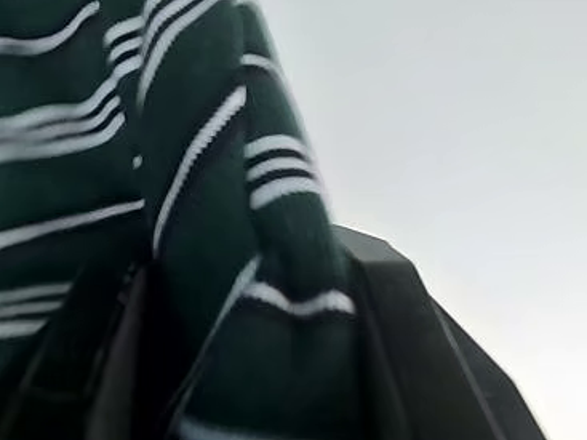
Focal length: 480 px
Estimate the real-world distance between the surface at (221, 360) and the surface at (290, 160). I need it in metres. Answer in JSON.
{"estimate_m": 0.031}
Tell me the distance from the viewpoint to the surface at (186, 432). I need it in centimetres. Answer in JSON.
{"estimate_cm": 6.6}
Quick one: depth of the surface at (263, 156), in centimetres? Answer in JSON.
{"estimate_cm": 7.5}
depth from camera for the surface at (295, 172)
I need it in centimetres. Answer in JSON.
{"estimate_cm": 7.4}
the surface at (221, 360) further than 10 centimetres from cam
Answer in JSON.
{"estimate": false}
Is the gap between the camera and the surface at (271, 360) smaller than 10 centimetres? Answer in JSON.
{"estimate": true}
